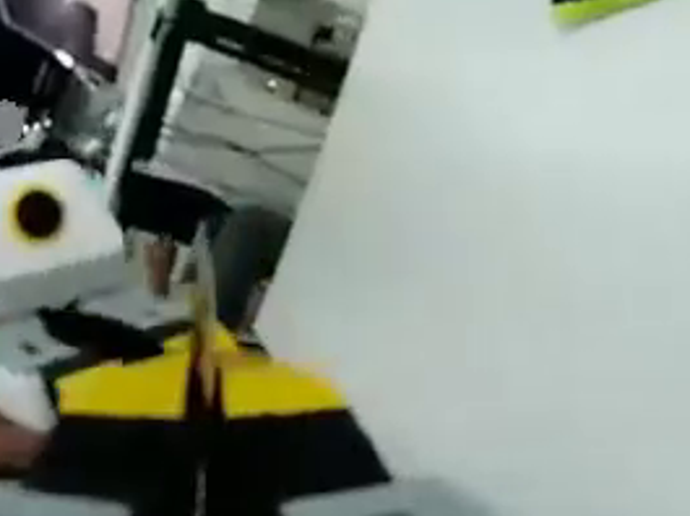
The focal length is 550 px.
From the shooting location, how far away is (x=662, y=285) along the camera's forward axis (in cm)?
17.1

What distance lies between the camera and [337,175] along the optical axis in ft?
1.47

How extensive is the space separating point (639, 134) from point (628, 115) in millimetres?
10

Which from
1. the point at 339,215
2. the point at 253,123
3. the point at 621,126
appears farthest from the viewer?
the point at 253,123

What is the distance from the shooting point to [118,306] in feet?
0.70

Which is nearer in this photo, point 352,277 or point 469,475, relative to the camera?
point 469,475

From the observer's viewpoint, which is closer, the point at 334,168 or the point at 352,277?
the point at 352,277

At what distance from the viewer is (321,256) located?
43.0 centimetres

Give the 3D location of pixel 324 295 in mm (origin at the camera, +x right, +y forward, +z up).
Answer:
(-15, 406, -28)

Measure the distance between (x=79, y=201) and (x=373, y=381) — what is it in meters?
0.19

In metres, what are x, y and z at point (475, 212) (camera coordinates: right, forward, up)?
(0.068, 0.281, 0.021)

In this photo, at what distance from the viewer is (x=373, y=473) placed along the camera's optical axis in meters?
0.08

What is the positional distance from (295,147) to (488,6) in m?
1.61

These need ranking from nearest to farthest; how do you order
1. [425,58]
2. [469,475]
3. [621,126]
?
1. [621,126]
2. [469,475]
3. [425,58]

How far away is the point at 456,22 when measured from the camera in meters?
0.34

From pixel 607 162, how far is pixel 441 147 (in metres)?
0.13

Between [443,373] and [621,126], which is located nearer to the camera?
[621,126]

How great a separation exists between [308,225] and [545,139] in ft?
0.86

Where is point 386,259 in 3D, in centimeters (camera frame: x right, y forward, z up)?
(2.6, 34.6, -0.1)

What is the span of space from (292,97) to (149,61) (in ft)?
4.77

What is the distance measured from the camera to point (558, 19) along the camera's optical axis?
24.4cm

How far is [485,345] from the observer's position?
0.808ft

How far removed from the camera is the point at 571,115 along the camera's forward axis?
230mm
